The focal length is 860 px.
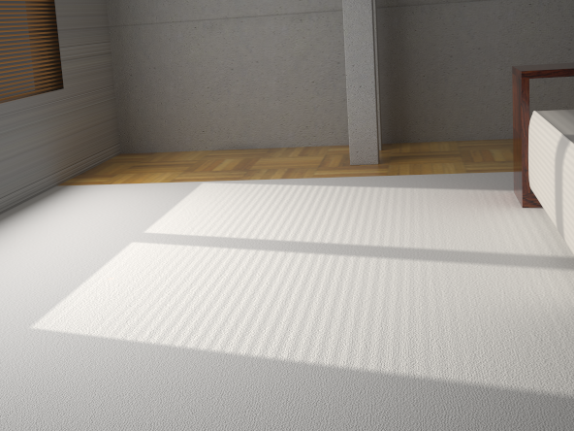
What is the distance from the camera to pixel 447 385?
2527 millimetres

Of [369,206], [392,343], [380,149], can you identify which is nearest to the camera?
[392,343]

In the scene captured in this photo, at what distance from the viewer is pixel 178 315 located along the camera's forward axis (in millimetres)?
3223

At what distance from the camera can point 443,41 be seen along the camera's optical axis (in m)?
6.76

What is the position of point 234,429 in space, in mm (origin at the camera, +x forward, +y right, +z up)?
(2323, -143, -571)

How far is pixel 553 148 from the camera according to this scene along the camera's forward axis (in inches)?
145

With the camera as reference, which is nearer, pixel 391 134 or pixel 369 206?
pixel 369 206

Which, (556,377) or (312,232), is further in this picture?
(312,232)

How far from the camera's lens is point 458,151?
6.41 meters

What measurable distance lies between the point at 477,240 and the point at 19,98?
11.5ft

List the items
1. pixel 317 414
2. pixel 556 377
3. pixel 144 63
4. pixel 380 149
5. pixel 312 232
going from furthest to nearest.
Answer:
pixel 144 63 > pixel 380 149 > pixel 312 232 > pixel 556 377 > pixel 317 414

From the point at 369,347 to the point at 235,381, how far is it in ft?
1.58

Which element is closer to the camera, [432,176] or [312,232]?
[312,232]

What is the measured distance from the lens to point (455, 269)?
361 cm

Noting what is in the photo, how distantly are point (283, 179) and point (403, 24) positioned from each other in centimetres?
187

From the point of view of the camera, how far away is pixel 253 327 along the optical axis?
10.1 feet

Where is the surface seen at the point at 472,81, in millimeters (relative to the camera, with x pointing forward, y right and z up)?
(6800, 1460, 1060)

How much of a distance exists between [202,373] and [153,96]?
482 centimetres

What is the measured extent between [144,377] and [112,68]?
16.2 ft

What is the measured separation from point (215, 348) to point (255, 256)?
1.10 metres

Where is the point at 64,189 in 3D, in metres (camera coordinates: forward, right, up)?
(5.86, -1.54, 0.18)

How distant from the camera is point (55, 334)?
122 inches

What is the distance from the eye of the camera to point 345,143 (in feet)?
23.2
